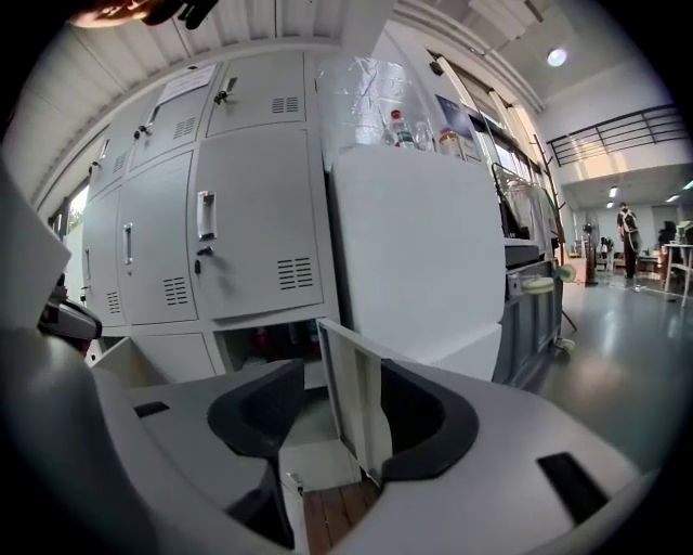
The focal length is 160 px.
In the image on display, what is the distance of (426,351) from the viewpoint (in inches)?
13.93

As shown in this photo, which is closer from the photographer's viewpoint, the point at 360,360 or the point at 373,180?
the point at 360,360

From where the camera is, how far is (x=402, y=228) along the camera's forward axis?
31.9cm

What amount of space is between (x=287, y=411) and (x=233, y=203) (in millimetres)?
373

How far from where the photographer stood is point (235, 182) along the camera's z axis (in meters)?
0.283

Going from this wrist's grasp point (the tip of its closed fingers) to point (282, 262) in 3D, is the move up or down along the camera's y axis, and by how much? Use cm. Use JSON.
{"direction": "up", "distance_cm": 8.6}

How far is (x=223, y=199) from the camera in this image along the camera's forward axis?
10.98 inches

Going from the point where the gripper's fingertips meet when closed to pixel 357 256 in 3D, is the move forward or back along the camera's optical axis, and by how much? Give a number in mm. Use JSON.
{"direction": "forward", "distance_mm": 203}

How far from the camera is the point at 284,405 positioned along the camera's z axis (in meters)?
0.070

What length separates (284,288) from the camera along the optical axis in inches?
12.86

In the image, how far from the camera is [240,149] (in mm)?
280

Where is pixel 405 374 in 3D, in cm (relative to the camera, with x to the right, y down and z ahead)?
(3.0, 4.7, 7.1)

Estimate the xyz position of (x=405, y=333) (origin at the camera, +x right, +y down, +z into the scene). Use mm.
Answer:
(134, 120, 339)

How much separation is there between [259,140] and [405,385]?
0.492m

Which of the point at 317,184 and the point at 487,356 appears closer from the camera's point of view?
the point at 317,184

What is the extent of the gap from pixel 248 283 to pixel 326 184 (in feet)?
0.925

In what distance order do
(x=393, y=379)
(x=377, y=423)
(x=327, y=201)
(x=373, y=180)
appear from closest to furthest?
1. (x=393, y=379)
2. (x=377, y=423)
3. (x=373, y=180)
4. (x=327, y=201)

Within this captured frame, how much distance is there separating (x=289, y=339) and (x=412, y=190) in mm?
692

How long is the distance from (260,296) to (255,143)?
35.3 cm

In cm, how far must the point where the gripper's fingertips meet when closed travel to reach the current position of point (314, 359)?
50.5

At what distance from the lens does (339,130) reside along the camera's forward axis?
362 millimetres

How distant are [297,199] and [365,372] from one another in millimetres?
348

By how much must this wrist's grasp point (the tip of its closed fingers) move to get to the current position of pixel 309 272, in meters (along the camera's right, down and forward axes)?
(-0.068, -0.066, 0.231)

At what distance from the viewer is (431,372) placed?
0.069 meters

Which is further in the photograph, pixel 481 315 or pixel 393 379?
pixel 481 315

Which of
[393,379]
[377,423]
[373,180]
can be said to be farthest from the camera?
[373,180]

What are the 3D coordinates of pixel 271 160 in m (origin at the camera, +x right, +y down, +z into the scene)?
(-0.164, -0.262, 0.299)
